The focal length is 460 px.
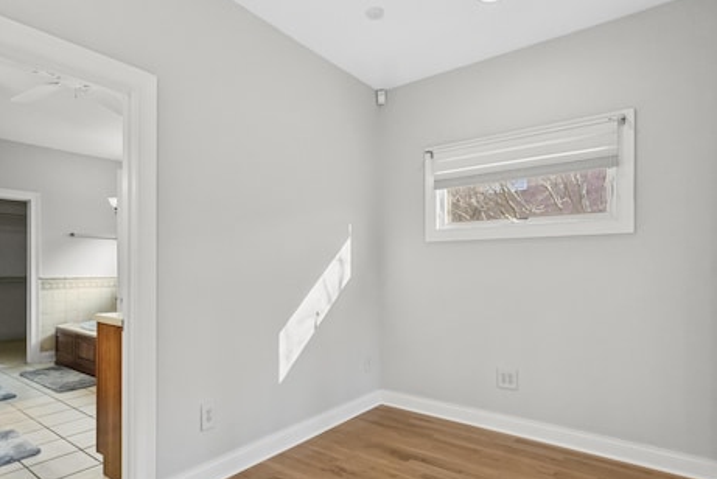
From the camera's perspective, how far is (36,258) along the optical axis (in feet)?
17.1

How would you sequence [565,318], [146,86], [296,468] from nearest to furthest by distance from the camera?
[146,86], [296,468], [565,318]

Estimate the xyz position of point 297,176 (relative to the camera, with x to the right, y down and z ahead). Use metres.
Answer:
(-0.41, -0.41, 3.02)

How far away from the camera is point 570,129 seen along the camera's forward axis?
3041mm

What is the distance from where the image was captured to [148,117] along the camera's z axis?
206 cm

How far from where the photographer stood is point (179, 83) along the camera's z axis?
2257mm

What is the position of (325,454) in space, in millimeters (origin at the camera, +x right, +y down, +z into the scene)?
(-206, 1328, 2723)

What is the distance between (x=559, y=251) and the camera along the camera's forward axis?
3045mm

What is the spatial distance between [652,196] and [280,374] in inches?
95.1

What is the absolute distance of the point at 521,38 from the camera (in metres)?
3.11

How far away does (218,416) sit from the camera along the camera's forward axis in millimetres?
2368

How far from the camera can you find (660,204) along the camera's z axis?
275cm

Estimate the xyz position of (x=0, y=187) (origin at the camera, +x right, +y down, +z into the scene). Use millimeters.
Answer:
(-4075, -593, 4930)

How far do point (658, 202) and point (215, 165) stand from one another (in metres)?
2.48

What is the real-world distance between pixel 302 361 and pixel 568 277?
5.87 ft

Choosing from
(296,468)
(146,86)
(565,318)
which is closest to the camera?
(146,86)

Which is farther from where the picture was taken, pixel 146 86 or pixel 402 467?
pixel 402 467

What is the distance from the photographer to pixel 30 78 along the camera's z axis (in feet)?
11.7

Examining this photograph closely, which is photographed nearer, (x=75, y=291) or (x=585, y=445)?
(x=585, y=445)

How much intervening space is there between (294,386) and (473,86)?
244 centimetres

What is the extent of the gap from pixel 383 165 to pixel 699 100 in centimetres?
201

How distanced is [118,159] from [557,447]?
6.17 metres
